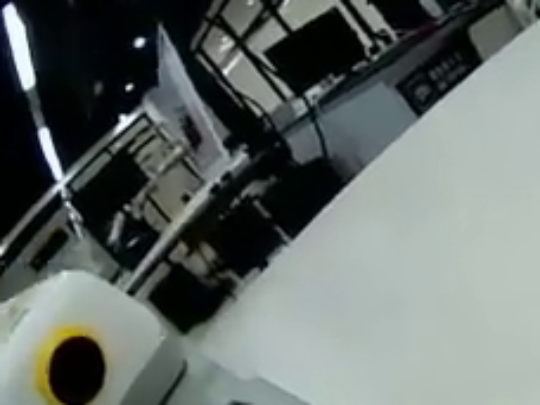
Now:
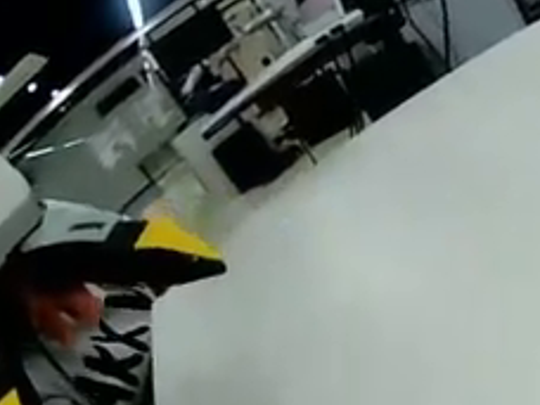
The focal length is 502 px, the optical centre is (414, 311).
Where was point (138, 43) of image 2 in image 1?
[61, 195]
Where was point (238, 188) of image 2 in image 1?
[179, 329]
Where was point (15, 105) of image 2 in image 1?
out of view
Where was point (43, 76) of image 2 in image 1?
out of view
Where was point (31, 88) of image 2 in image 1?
out of view
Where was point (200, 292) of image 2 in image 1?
out of view
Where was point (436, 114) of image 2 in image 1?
[323, 243]
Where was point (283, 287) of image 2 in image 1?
out of view
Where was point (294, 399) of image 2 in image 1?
out of view
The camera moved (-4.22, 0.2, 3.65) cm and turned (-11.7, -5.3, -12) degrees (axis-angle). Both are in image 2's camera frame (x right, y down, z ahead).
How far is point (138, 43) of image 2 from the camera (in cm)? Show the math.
Same point in image 1: (61, 195)
Lens distortion: too large to triangulate
Depth by eye ≈ 427.5 cm
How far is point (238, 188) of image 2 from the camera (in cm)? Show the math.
Same point in image 1: (179, 329)
Lens distortion: too large to triangulate
Depth by eye ≈ 366.7 cm
